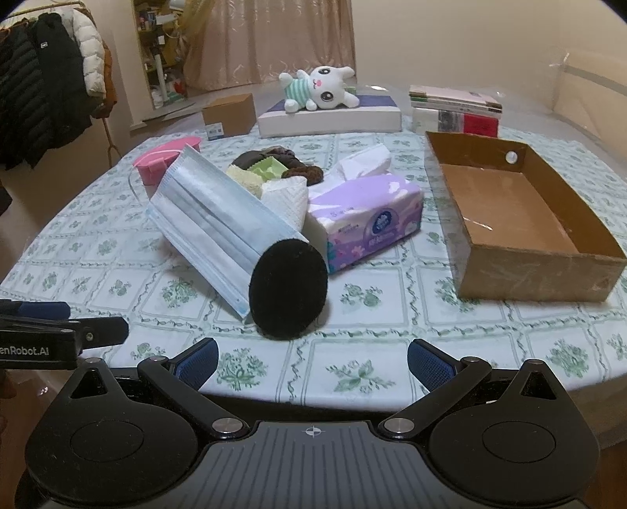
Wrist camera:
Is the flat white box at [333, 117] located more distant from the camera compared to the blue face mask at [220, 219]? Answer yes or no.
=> Yes.
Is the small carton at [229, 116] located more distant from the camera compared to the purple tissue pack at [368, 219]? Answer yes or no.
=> Yes.
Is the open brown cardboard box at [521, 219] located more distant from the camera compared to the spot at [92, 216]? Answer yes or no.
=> No.
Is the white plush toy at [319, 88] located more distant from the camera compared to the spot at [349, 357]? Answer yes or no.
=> Yes.
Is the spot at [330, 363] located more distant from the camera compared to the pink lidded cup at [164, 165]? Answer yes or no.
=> No.
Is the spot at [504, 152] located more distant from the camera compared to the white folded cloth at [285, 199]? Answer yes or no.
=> Yes.
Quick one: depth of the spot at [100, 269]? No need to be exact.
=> About 36 centimetres.
